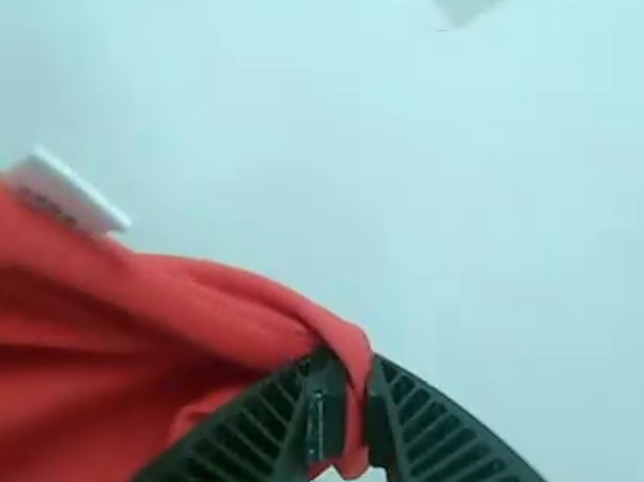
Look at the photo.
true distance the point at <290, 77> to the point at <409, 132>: 9 cm.
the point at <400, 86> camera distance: 45 cm.
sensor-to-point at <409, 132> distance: 45 cm.
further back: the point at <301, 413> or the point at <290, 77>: The point at <290, 77>.
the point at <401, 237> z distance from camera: 46 cm.
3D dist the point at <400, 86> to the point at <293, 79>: 7 cm.
